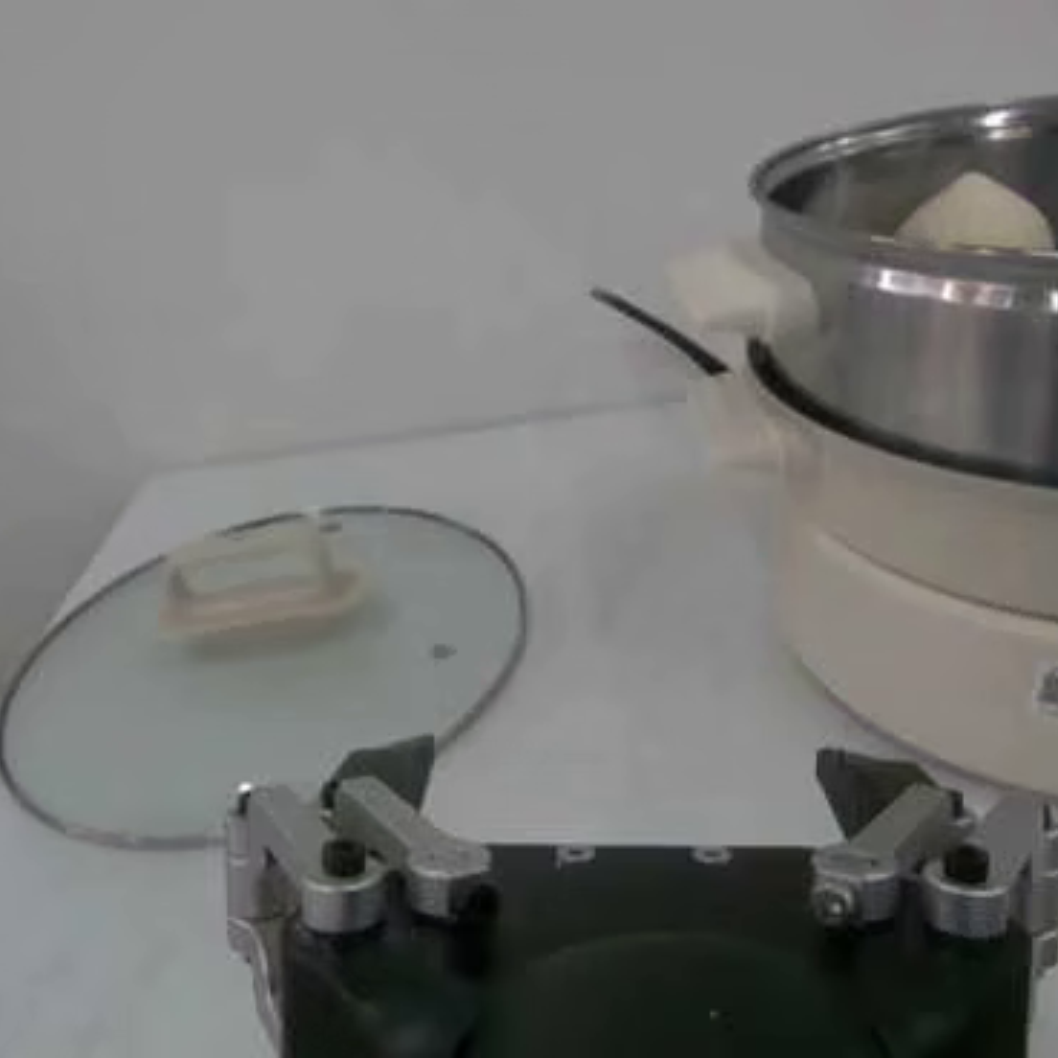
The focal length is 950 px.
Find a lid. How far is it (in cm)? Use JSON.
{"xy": [314, 636], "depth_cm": 50.7}
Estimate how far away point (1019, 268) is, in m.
0.276
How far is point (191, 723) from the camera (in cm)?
45.9
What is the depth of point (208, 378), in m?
0.689
